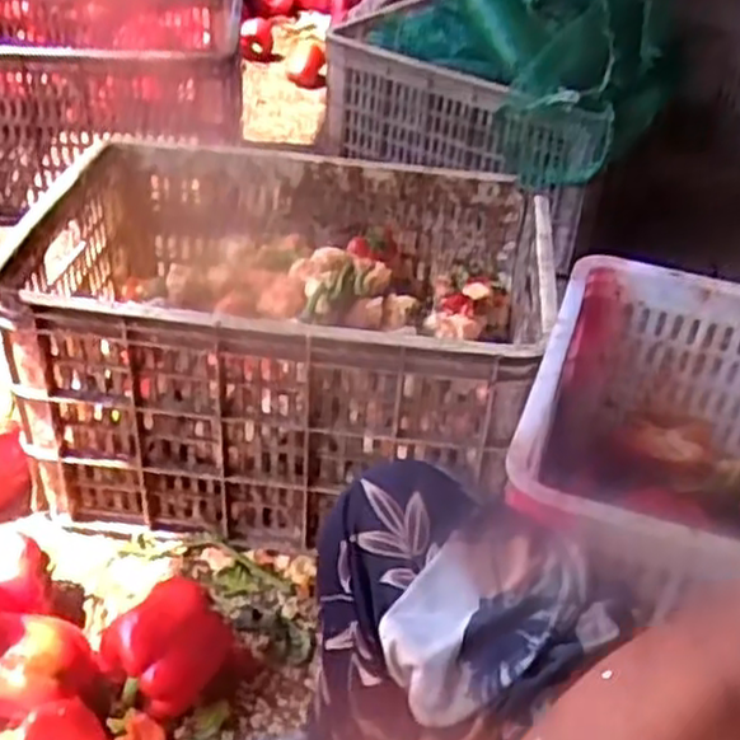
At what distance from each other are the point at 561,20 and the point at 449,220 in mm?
487

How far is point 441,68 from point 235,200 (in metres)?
0.444

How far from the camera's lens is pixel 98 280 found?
108.9cm

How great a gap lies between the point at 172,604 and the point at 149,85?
0.945 meters

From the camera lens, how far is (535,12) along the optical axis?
1.383 meters

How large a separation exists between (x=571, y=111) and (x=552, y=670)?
993 millimetres

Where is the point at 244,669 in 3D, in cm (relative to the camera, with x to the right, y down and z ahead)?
(-11.8, 28.2, 87.1)

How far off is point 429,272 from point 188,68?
53.0cm

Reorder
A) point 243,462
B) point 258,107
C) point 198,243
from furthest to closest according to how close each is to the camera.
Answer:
point 258,107, point 198,243, point 243,462

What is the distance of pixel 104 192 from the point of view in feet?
3.662

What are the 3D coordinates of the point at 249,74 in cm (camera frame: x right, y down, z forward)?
(-28.4, -69.8, 215.5)

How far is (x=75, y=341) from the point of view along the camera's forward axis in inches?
32.57

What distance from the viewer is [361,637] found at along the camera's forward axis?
50.6 cm

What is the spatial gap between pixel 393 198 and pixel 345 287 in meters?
0.162

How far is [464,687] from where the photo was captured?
1.520ft

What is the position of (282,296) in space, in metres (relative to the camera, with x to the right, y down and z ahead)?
(-0.098, -0.083, 1.036)

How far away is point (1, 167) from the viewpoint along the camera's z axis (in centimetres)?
143.1

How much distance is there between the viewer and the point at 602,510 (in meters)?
0.631

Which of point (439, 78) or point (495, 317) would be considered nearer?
point (495, 317)

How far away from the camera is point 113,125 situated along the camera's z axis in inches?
63.83

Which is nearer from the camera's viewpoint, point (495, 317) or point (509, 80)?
point (495, 317)

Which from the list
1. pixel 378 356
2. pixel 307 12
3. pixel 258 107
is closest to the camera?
pixel 378 356

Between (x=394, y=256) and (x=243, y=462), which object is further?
(x=394, y=256)
